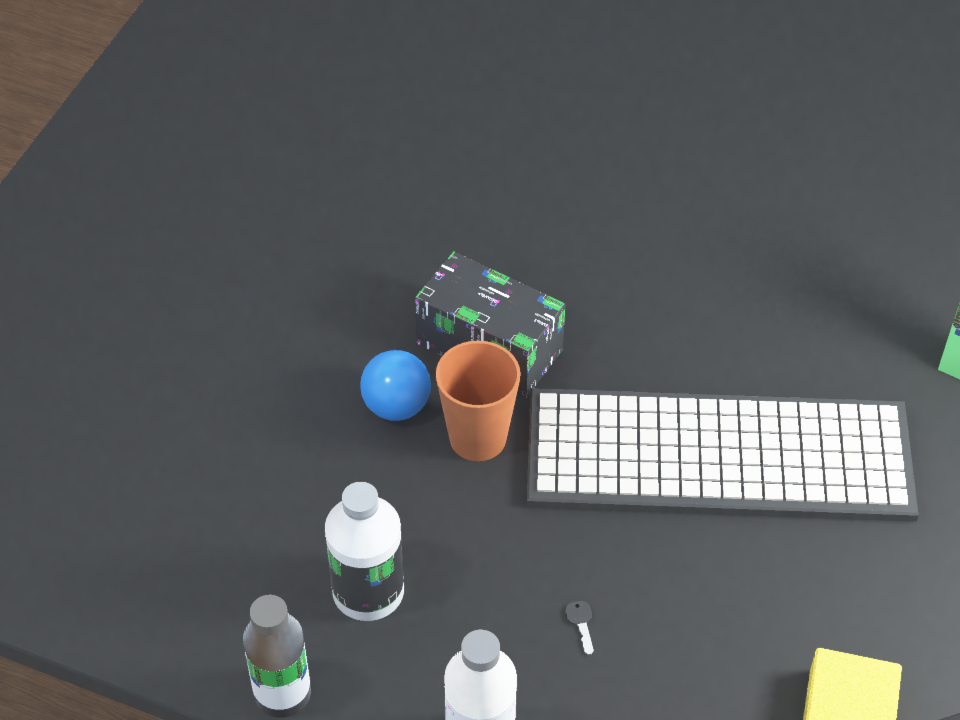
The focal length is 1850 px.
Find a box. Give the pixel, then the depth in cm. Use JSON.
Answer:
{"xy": [490, 316], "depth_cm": 175.7}

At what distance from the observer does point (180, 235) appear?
6.288 ft

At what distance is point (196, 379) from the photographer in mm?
1801

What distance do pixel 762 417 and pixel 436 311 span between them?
325mm

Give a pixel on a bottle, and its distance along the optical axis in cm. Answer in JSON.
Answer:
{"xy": [365, 554], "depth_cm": 155.4}

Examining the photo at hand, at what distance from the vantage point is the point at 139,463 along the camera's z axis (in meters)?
1.740

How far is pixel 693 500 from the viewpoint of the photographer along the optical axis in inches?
66.90

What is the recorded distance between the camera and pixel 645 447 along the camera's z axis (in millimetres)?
1732

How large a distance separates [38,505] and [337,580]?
31.0cm

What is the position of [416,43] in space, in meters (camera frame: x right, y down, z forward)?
(-0.072, -0.358, 2.096)

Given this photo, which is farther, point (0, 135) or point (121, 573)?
point (0, 135)

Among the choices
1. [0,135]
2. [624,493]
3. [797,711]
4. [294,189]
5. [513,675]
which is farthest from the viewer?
[0,135]

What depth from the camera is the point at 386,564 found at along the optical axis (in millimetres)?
1576

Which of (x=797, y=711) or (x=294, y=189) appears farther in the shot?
(x=294, y=189)

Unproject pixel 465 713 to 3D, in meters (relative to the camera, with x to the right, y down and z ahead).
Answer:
(-0.012, 0.280, 1.469)

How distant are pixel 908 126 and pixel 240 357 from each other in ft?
2.529

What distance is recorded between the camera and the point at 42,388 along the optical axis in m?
1.794

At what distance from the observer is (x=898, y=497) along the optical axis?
5.571ft

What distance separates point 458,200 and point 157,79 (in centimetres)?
38.2
